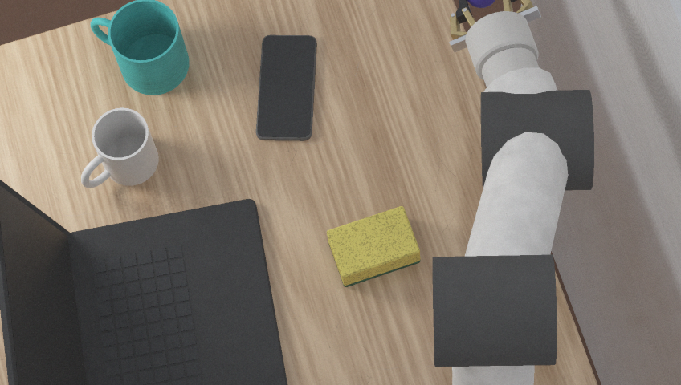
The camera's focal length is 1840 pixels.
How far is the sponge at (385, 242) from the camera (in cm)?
221.7
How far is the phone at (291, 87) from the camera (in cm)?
237.5
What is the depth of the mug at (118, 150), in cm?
238.0
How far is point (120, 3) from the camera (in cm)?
341.4
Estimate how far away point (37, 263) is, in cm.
214.2
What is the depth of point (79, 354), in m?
2.194
